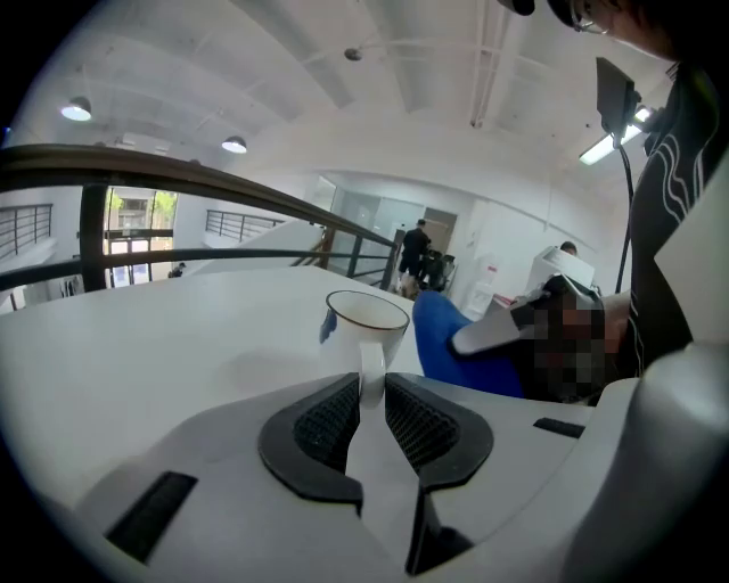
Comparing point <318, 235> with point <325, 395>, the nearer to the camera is point <325, 395>.
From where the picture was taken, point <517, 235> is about 2.24 meters away.
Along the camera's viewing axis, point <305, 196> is 3.55 meters out.
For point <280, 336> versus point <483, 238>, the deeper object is point <483, 238>.
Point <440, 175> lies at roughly 2.48 meters from the camera.
